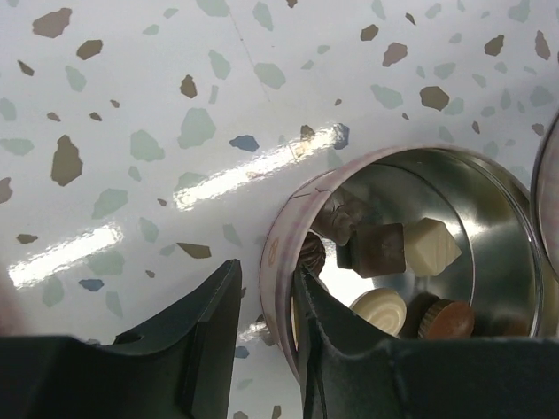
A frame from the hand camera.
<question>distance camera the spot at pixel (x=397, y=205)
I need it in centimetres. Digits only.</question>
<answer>19.6</answer>
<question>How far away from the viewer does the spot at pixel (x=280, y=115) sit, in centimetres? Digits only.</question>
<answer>19.8</answer>
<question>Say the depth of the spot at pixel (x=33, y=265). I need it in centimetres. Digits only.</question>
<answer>17.0</answer>
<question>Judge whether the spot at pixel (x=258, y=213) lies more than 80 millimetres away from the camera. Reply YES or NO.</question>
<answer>YES</answer>
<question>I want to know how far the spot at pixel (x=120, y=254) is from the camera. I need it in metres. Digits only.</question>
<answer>0.179</answer>
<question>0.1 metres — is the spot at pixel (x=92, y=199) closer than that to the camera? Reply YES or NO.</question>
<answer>NO</answer>
